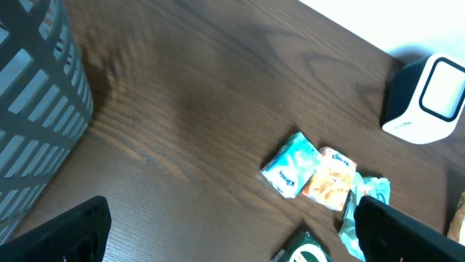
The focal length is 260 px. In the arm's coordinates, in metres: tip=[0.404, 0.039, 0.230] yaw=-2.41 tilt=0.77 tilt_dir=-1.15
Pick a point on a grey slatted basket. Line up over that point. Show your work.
Grey slatted basket: at (34, 90)
Spot straight below the gripper: (174, 196)
Gap right in the picture ≈ -0.103 m
Gap up in the picture ≈ 0.065 m
Picture right, in the arm's axes = (cos(yaw), sin(yaw)) = (cos(-2.41), sin(-2.41)) = (-0.744, -0.668)
Picture up, in the arm's axes = (-sin(yaw), cos(yaw)) = (0.668, -0.744)
Move = gap right × picture right + gap up × picture up = -0.103 × (-0.744, -0.668) + 0.065 × (0.668, -0.744) = (0.120, 0.020) m
Target = tip + move = (0.404, 0.039) + (0.120, 0.020) = (0.524, 0.059) m
Distance to move = √(0.120² + 0.020²) = 0.122 m
Lined up before the move (within 0.02 m)? 0.122 ≥ 0.02, so no
